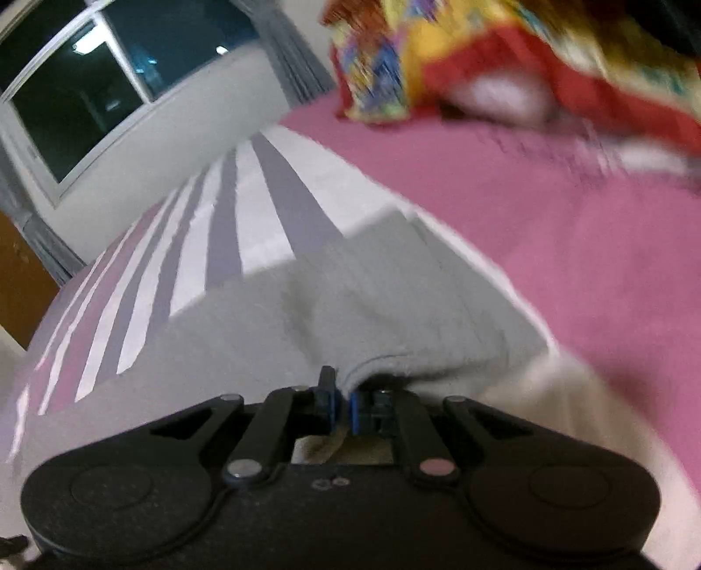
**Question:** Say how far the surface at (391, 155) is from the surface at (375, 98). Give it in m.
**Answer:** About 0.203 m, straight-line.

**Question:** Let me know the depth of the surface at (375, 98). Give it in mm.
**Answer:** Its depth is about 469 mm.

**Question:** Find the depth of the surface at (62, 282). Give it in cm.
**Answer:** 147.4 cm from the camera.

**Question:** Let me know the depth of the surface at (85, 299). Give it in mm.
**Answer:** It's about 639 mm away.

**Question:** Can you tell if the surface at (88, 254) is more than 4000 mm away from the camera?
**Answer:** No.

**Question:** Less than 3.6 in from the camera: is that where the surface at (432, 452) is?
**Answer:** Yes.

